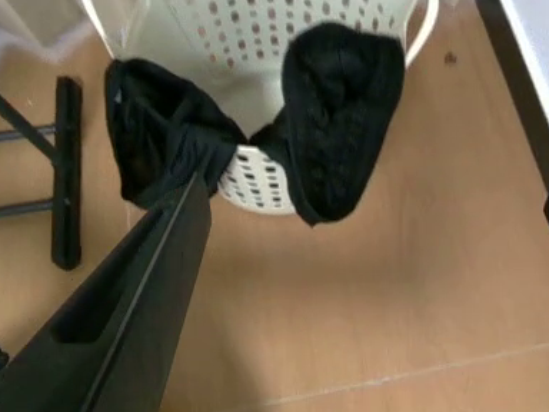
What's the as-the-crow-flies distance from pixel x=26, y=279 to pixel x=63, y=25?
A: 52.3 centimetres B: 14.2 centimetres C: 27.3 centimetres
A
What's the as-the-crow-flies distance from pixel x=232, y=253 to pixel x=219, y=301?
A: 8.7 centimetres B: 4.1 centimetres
A
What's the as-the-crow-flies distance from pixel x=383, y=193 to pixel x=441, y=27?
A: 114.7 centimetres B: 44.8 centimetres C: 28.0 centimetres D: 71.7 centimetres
B
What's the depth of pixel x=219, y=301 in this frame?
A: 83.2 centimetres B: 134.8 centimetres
A
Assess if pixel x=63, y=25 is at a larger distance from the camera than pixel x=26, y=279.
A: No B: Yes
B
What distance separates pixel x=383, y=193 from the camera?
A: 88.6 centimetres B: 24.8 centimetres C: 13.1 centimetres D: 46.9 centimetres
A
